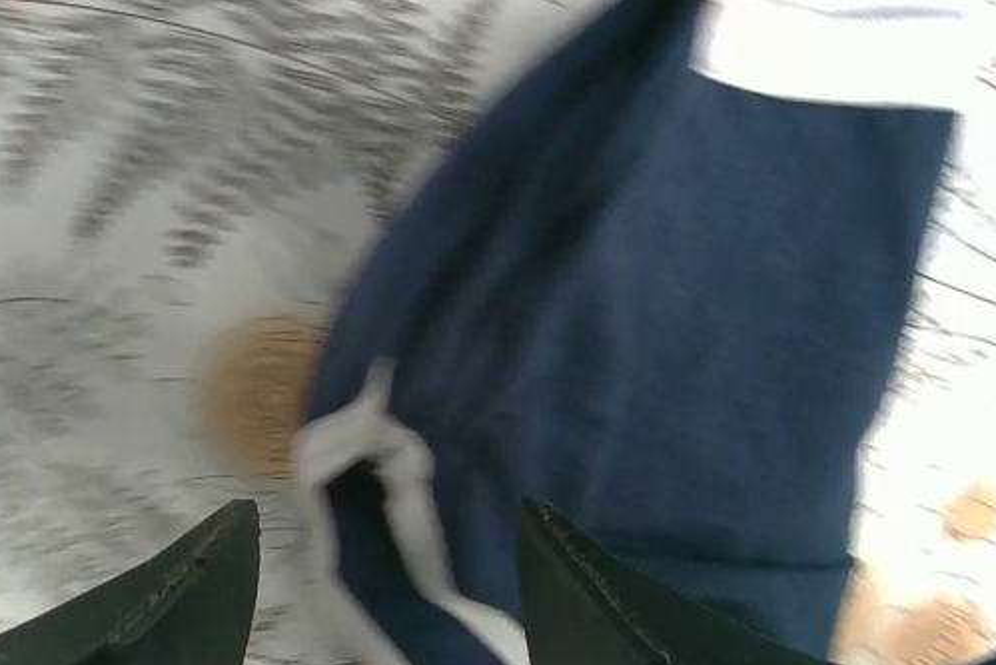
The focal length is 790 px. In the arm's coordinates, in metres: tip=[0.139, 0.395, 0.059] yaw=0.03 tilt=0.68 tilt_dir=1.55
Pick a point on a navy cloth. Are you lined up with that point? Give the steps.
Navy cloth: at (635, 306)
Where the gripper would land, going straight down: (383, 472)
Error right in the picture ≈ 0.057 m
Error up in the picture ≈ 0.038 m
Picture right, in the arm's axes = (cos(yaw), sin(yaw)) = (cos(0.03), sin(0.03)) = (1.000, 0.030)
Picture up, in the arm's axes = (-sin(yaw), cos(yaw)) = (-0.030, 1.000)
Move = error right × picture right + error up × picture up = 0.057 × (1.000, 0.030) + 0.038 × (-0.030, 1.000) = (0.056, 0.040) m
Target = tip + move = (0.139, 0.395) + (0.056, 0.040) = (0.195, 0.435) m
Length of the move = √(0.056² + 0.040²) = 0.069 m
Lined up (within 0.02 m)? 0.069 ≥ 0.02, so no
